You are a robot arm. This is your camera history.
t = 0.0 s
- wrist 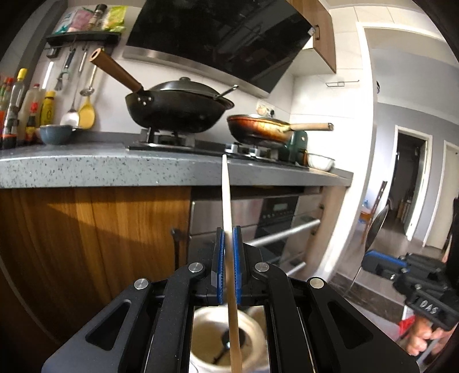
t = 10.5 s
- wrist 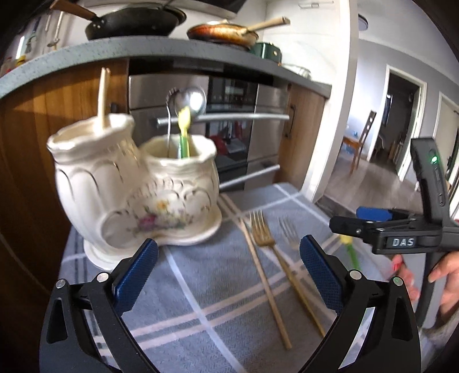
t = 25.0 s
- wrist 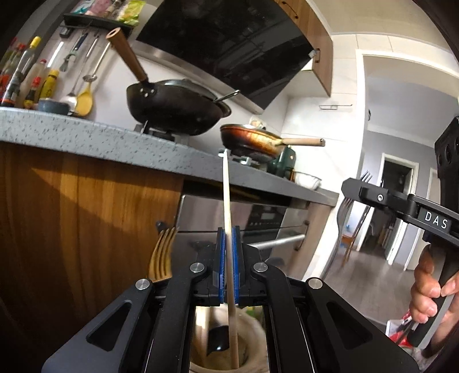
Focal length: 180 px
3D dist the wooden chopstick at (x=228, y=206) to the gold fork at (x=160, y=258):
22cm
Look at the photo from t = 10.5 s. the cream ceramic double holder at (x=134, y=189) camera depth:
13cm
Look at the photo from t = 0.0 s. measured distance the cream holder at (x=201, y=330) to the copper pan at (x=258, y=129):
67cm
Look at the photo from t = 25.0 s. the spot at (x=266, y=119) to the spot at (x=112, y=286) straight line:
131cm
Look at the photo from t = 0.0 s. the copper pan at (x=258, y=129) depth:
66cm
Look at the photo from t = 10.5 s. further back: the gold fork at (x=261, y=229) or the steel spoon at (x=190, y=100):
the gold fork
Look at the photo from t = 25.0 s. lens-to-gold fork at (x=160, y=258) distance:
29cm
